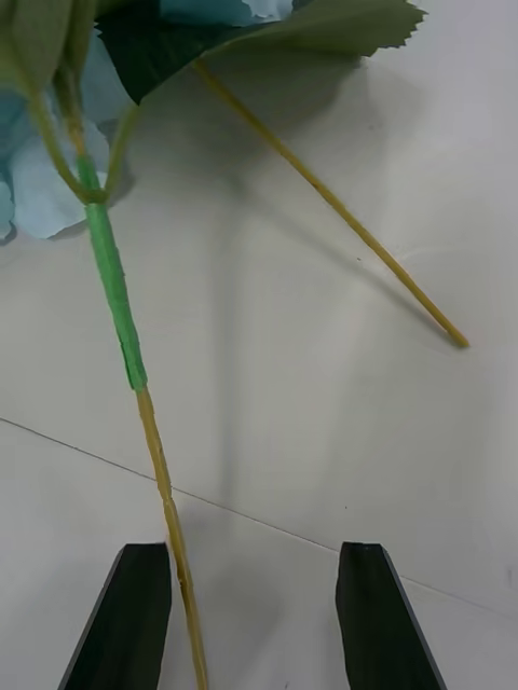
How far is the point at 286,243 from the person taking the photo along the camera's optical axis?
0.457 ft

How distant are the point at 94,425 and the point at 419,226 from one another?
0.412 feet

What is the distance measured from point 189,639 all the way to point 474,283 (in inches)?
5.72

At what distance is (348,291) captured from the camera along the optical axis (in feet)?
0.461

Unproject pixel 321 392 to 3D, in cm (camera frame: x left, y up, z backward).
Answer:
(-2.0, -1.5, -13.3)

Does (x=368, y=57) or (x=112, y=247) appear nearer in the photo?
(x=112, y=247)

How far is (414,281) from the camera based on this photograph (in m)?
0.145

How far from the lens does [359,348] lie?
138 mm

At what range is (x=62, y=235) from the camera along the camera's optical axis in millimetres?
127

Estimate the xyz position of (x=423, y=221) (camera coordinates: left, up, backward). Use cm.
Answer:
(-5.9, 4.4, -14.9)

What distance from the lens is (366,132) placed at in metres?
0.151

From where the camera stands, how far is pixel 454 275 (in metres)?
0.148

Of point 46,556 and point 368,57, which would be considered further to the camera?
point 368,57

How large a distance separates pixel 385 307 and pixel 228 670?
118 mm

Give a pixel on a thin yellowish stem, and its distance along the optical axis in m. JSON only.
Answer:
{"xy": [162, 484], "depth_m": 0.121}

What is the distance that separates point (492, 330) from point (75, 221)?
0.142 metres

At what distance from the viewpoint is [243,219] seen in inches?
5.44

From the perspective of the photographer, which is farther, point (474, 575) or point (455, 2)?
point (455, 2)
